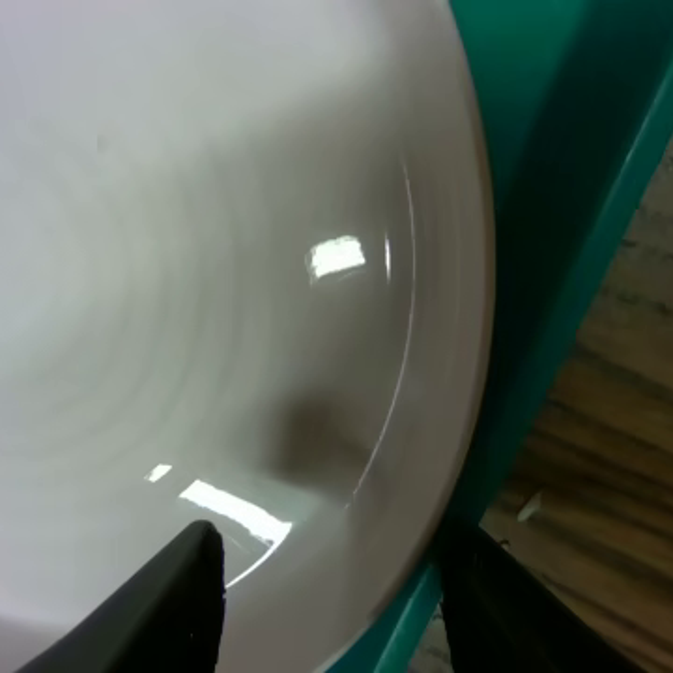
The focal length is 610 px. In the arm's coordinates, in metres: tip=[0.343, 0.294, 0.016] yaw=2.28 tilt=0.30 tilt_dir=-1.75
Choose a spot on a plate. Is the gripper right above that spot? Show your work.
Plate: pixel (114, 214)
Going straight down, the gripper lands at: (343, 520)
Error right in the picture ≈ -0.044 m
Error up in the picture ≈ 0.053 m
Picture right, in the arm's axes = (cos(yaw), sin(yaw)) = (cos(2.28), sin(2.28)) = (-0.651, 0.759)
Picture up, in the arm's axes = (-sin(yaw), cos(yaw)) = (-0.759, -0.651)
Move = error right * picture right + error up * picture up = -0.044 * (-0.651, 0.759) + 0.053 * (-0.759, -0.651) = (-0.012, -0.068) m
New position = tip + move = (0.343, 0.294) + (-0.012, -0.068) = (0.331, 0.226) m
Length of the move = sqrt((-0.012)^2 + (-0.068)^2) = 0.069 m
Lined up (within 0.02 m)? 0.069 >= 0.02, so no
